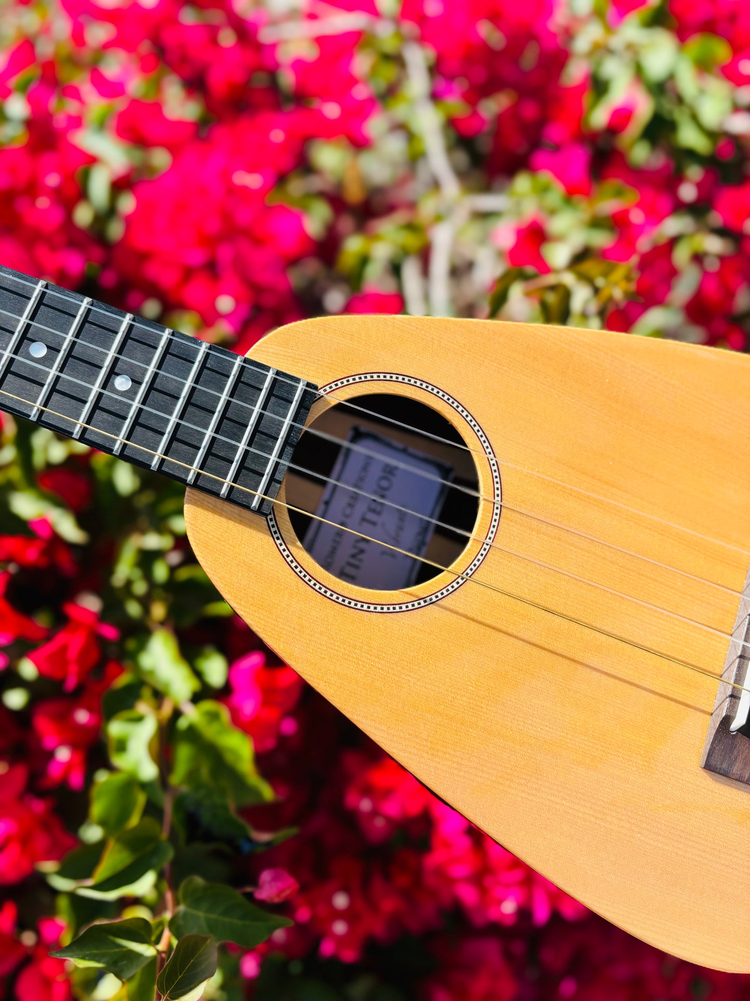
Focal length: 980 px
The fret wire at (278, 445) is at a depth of 33.5 cm.
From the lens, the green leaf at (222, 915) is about 32.0 cm away.
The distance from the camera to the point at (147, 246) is 40.3 cm.
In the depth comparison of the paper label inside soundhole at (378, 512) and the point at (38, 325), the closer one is the point at (38, 325).
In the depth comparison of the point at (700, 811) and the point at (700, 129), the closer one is the point at (700, 811).
